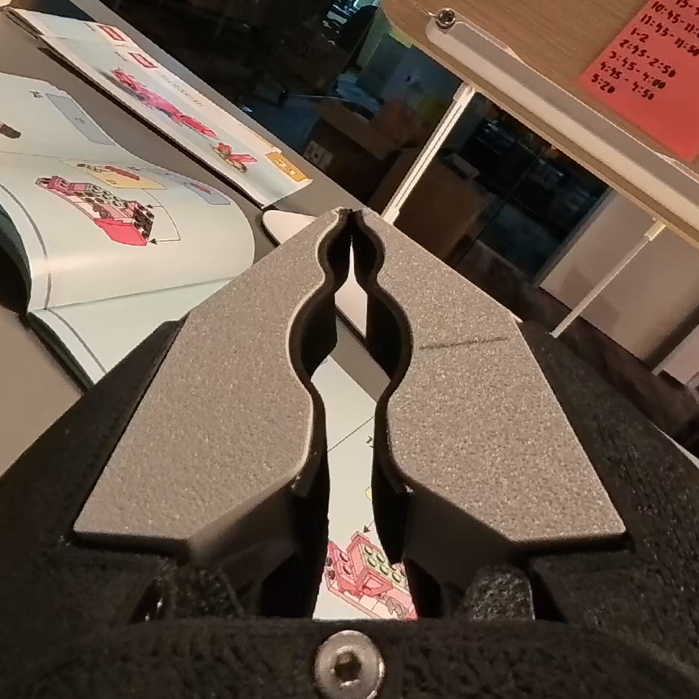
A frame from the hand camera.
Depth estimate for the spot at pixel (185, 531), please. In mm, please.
Roughly 69 mm.
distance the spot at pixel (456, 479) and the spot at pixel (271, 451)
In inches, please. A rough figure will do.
Roughly 1 in.
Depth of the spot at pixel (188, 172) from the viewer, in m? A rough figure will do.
Roughly 0.37 m.
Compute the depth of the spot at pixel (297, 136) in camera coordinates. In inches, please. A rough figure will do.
Roughly 132 in.
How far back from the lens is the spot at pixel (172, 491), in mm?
Roughly 73 mm.
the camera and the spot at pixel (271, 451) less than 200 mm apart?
Yes.
